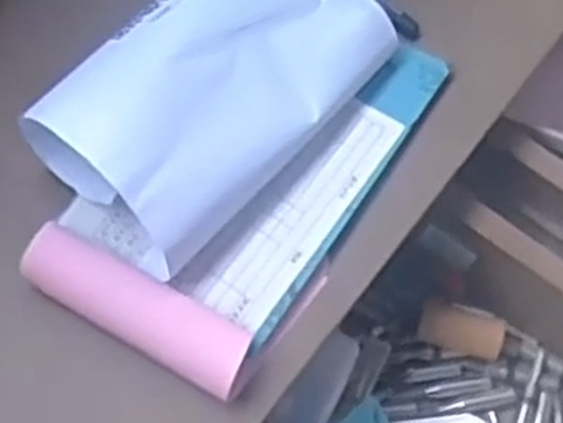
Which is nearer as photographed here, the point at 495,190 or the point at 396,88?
the point at 396,88

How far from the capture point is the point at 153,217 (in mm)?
511

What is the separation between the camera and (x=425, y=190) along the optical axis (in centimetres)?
59.2

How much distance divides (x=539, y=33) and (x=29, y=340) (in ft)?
1.180

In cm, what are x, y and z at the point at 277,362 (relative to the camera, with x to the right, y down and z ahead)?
(-0.2, 8.5, 54.6)

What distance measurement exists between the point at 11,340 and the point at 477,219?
29.9 cm

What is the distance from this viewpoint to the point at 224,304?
0.544 m

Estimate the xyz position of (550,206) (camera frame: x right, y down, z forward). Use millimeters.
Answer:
(186, -3, 682)

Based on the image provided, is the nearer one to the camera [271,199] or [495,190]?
[271,199]

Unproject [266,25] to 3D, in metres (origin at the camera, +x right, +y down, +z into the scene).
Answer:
(-0.009, -0.108, 0.568)

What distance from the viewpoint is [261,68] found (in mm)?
559

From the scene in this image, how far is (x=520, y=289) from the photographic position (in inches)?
27.96

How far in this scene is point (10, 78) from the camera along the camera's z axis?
61.2 cm

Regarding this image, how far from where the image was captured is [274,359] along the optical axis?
0.544 meters

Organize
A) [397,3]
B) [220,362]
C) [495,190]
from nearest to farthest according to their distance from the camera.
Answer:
[220,362] → [397,3] → [495,190]

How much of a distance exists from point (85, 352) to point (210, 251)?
0.091 m

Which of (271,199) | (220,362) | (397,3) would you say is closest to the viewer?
(220,362)

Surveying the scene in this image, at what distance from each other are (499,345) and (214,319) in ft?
0.792

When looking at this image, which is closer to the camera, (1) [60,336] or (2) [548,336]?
(1) [60,336]

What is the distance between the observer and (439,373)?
0.689m

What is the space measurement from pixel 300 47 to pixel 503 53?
0.132 metres

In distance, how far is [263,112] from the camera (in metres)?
0.555

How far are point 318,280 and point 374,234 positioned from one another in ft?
0.151
